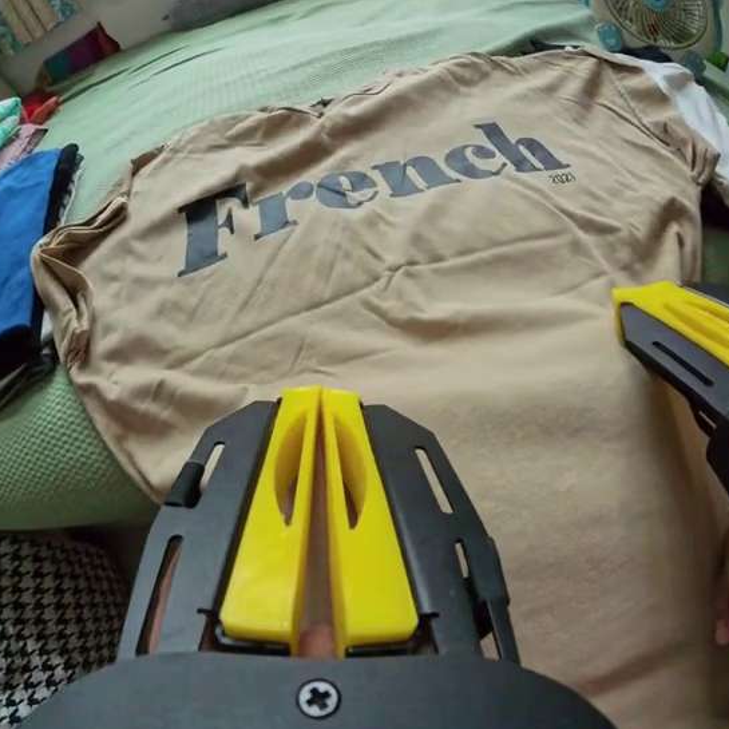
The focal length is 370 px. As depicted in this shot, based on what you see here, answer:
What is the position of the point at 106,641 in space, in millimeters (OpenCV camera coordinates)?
(-424, 449, 412)

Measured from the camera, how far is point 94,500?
256 millimetres

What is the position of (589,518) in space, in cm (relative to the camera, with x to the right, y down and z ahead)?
(10.4, 6.5, 14.5)

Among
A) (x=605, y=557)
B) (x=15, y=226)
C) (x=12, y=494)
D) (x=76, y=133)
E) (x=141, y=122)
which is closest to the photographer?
(x=605, y=557)

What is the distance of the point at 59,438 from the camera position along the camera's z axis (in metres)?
0.248

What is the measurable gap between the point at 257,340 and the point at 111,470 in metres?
0.160

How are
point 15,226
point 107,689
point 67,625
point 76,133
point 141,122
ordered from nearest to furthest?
1. point 107,689
2. point 15,226
3. point 67,625
4. point 141,122
5. point 76,133

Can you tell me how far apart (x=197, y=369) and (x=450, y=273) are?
0.194 meters

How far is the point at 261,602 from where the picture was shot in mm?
59

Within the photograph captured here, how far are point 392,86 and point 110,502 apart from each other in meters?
0.527

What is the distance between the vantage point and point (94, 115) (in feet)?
1.985

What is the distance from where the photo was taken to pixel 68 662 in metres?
0.321

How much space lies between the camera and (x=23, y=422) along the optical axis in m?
0.251

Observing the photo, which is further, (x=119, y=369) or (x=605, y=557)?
(x=119, y=369)

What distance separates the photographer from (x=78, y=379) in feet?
0.819

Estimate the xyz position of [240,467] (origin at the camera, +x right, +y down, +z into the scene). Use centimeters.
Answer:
(-3.1, 2.5, 8.7)

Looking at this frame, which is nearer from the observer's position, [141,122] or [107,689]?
[107,689]

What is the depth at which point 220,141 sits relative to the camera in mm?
372

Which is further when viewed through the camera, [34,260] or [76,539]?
[76,539]

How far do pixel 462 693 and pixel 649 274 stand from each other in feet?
1.061

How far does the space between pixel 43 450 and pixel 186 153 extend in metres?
0.352

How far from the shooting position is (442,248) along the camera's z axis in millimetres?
268

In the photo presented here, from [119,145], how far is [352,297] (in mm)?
488
